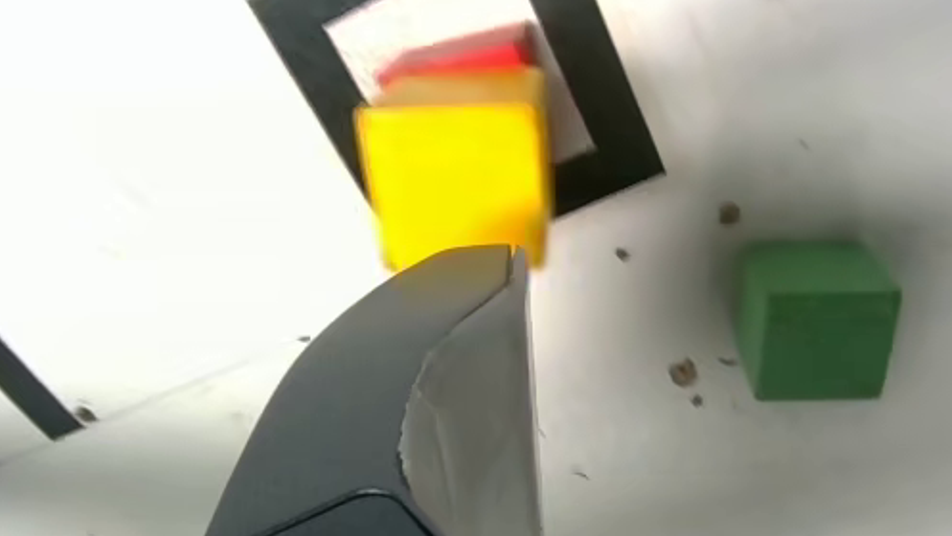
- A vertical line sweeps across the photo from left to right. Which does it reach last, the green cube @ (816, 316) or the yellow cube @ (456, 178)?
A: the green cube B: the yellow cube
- A
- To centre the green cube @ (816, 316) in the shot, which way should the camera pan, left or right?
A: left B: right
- B
